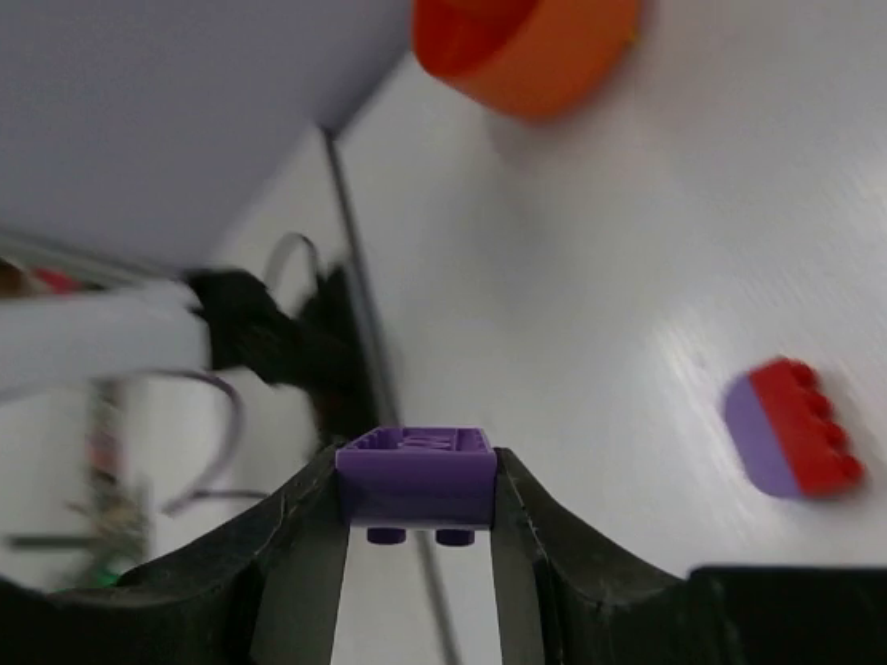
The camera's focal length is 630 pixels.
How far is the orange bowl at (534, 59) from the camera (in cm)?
43.0
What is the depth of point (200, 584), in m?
0.069
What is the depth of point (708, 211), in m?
0.361
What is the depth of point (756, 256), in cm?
33.7
